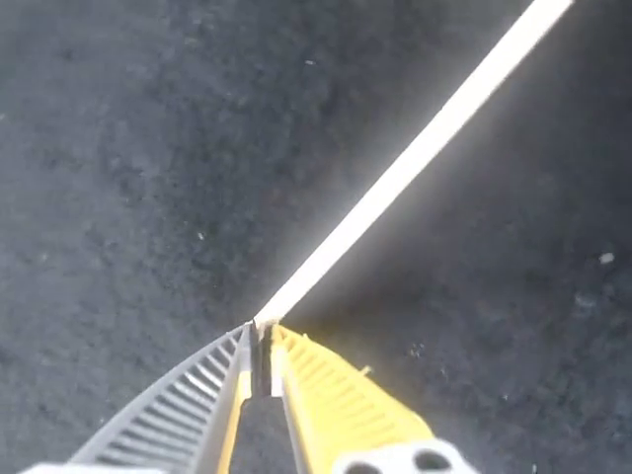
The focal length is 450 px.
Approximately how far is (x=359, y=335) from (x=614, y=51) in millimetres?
92

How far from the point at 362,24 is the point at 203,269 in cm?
7.9

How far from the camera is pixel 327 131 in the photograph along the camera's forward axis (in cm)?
11.4

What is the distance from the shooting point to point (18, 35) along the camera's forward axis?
0.400 feet

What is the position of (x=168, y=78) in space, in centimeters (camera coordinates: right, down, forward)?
(-3.6, -4.0, 11.8)

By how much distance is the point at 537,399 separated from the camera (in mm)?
127

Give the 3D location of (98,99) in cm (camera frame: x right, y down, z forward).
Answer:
(-5.7, -3.6, 12.4)

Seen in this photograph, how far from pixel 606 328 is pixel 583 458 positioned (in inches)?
1.73

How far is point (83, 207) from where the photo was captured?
0.136 meters

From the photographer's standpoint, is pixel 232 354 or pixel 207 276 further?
pixel 207 276

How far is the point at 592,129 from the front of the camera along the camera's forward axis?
0.101 m

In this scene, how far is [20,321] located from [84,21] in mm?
102

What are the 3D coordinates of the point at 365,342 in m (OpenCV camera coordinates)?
(0.018, 0.032, 0.131)

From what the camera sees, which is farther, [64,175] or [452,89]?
[64,175]

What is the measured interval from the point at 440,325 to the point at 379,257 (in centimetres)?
2.6

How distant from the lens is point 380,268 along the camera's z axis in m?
0.122

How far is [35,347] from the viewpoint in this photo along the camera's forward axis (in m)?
0.157

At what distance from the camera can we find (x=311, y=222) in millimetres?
123

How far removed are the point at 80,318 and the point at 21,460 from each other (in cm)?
8.1

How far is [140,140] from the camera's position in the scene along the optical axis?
125mm
